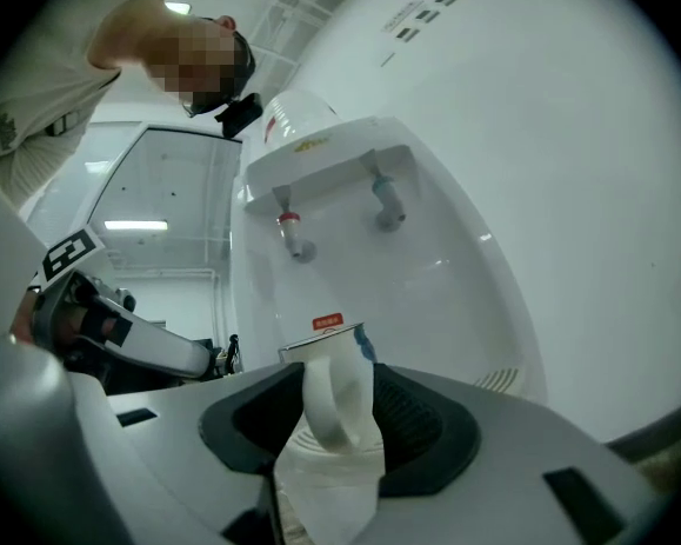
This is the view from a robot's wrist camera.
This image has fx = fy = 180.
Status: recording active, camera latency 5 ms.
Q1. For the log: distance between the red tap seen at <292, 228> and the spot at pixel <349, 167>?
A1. ~12.3 cm.

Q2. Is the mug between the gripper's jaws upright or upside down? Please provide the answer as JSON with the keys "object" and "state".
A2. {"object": "mug", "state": "upright"}

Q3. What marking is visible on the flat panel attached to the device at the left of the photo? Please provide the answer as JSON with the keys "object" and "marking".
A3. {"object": "flat panel", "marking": "black and white square fiducial marker"}

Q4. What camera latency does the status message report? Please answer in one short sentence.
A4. The reported camera latency is 5 ms.

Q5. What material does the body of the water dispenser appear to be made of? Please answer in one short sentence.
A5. The body of the water dispenser appears to be made of plastic.

